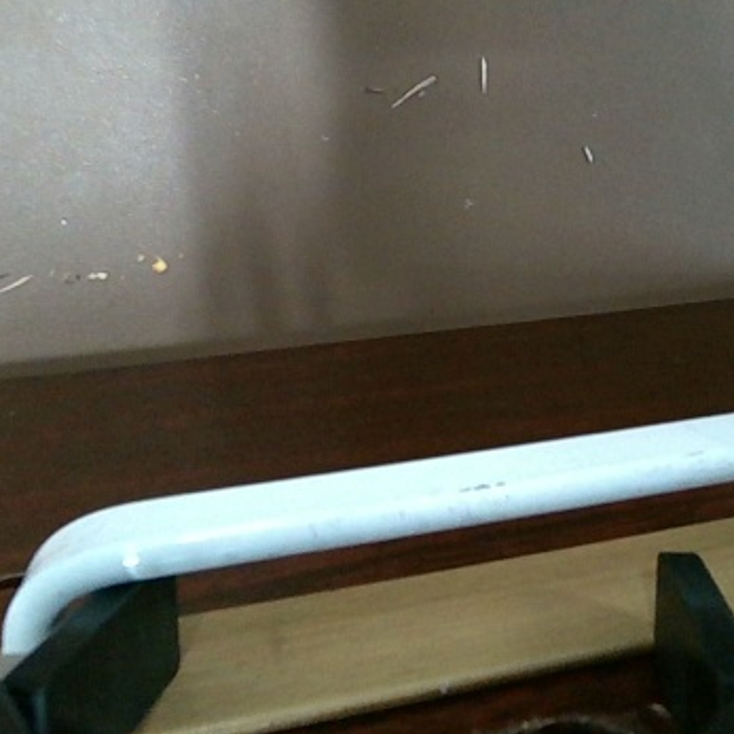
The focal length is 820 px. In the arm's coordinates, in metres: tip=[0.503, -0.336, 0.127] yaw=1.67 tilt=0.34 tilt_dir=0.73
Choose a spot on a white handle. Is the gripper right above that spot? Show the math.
White handle: at (457, 493)
Spot straight below the gripper: (412, 575)
Error right in the picture ≈ 0.006 m
Error up in the picture ≈ 0.032 m
Picture right, in the arm's axes = (cos(yaw), sin(yaw)) = (cos(1.67), sin(1.67)) = (-0.099, 0.995)
Picture up, in the arm's axes = (-sin(yaw), cos(yaw)) = (-0.995, -0.099)
Move = error right × picture right + error up × picture up = 0.006 × (-0.099, 0.995) + 0.032 × (-0.995, -0.099) = (-0.032, 0.003) m
New position = tip + move = (0.503, -0.336) + (-0.032, 0.003) = (0.471, -0.333) m
Distance to move = √((-0.032)² + 0.003²) = 0.032 m
Lined up (within 0.02 m)? 0.032 ≥ 0.02, so no
